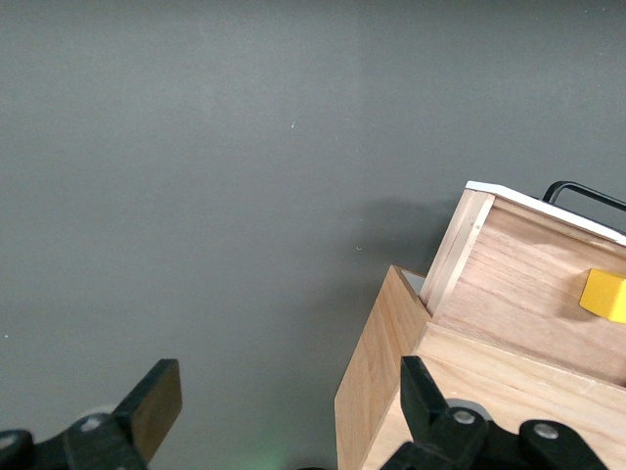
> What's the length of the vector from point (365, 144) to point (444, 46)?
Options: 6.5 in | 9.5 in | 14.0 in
6.5 in
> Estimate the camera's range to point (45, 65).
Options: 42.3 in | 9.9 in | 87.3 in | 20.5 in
20.5 in
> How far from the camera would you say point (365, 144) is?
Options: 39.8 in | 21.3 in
21.3 in
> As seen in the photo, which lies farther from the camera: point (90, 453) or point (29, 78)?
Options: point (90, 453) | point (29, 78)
point (29, 78)
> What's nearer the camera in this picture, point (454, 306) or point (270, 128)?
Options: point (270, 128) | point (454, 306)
point (454, 306)
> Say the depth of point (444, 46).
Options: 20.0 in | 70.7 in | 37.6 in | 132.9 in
20.0 in
